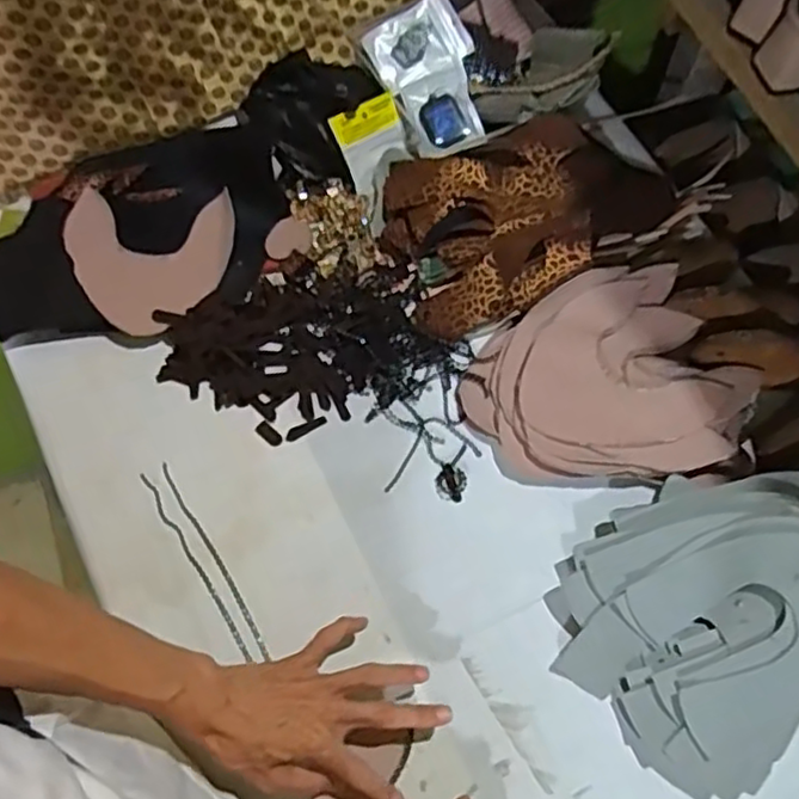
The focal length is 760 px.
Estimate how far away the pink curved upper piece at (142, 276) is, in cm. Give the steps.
Edge pixels: (63, 240), (234, 240)
Physical span ≈ 16.7 cm
Span in pixels = 234 - 63 = 171 px
Distance = focal length · physical span / span in pixels = 760 · 16.7 / 171 = 74.2 cm
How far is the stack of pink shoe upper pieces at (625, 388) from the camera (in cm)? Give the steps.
Edge pixels: (458, 386), (760, 385)
Physical span ≈ 27.5 cm
Span in pixels = √((760 - 458)² + (386 - 385)²) = 302 px
Distance = focal length · physical span / span in pixels = 760 · 27.5 / 302 = 69.2 cm
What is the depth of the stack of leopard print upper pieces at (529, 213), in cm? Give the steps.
Edge pixels: (414, 313), (678, 203)
Physical span ≈ 27.6 cm
Span in pixels = √((678 - 414)² + (313 - 203)²) = 286 px
Distance = focal length · physical span / span in pixels = 760 · 27.6 / 286 = 73.3 cm
